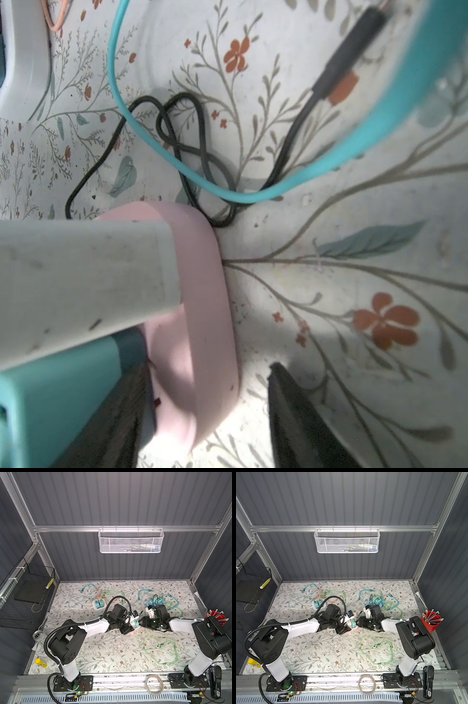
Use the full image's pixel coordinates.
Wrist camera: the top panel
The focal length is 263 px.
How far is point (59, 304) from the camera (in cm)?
6.5
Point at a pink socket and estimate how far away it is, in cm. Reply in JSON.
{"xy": [195, 283], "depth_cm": 9.9}
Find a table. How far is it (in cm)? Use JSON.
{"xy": [454, 243], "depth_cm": 6.8}
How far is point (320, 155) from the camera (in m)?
0.089
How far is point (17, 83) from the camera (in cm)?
23.1
